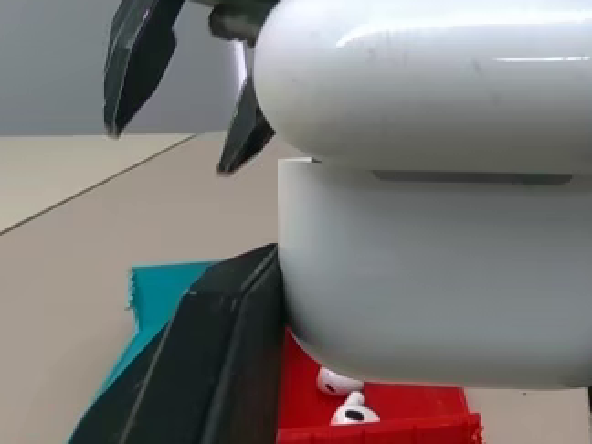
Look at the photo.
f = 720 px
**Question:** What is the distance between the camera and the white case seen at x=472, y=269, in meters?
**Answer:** 0.09 m.

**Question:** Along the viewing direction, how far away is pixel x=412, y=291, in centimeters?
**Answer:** It's roughly 9 cm from the lens.

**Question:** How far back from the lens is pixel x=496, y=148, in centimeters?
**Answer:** It's about 8 cm away.

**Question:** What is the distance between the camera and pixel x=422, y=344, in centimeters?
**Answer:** Looks like 9 cm.

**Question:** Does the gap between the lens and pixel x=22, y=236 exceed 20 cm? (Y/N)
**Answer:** Y

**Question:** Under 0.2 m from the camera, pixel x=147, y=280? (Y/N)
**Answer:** N

